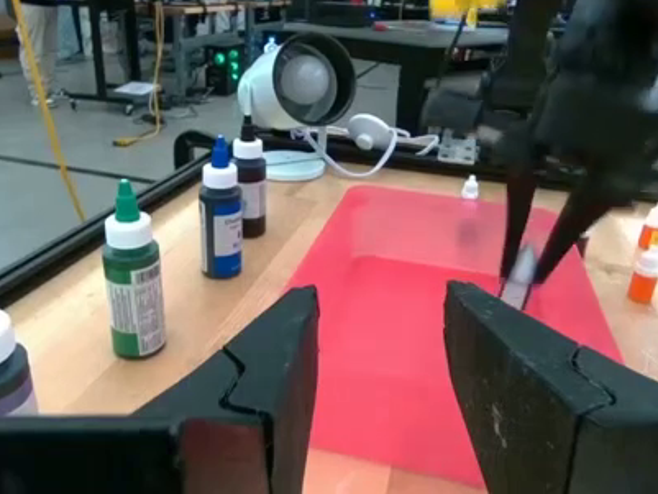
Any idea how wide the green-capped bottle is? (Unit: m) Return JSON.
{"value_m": 0.032}
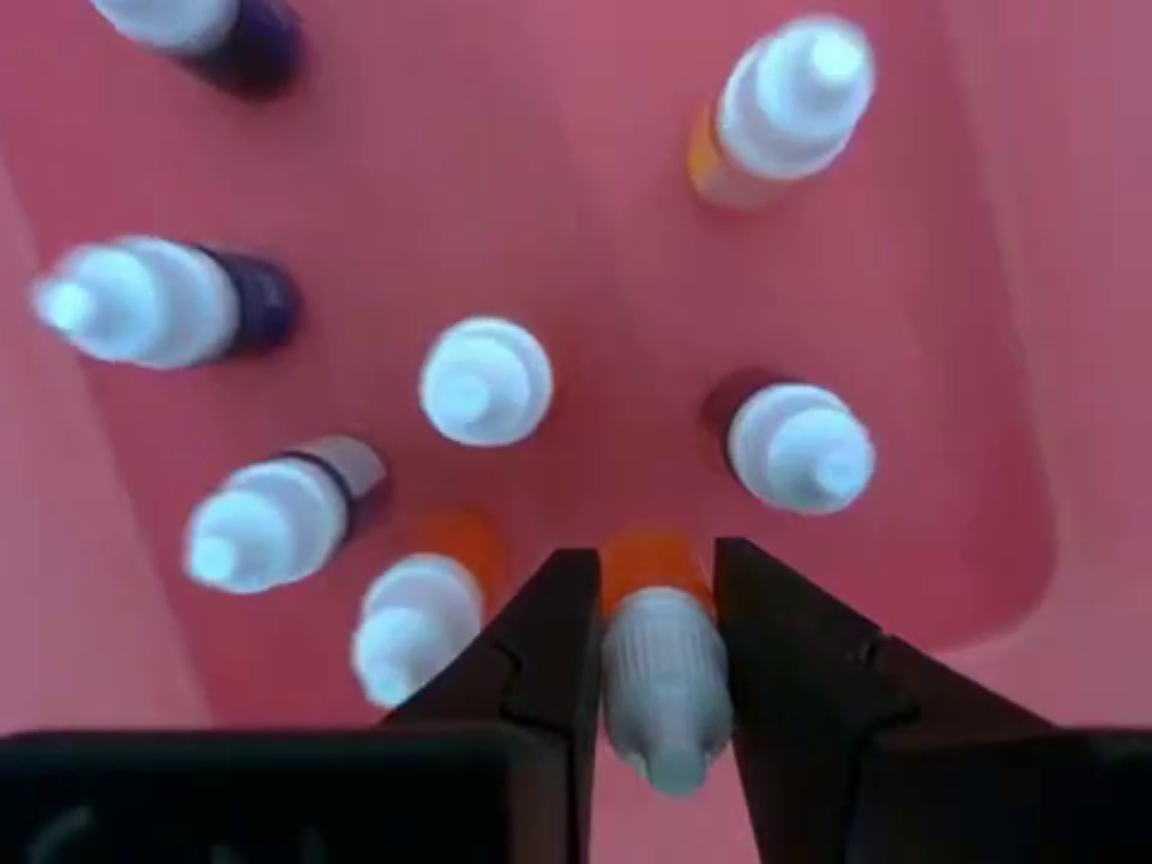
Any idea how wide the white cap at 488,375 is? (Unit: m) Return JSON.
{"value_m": 0.017}
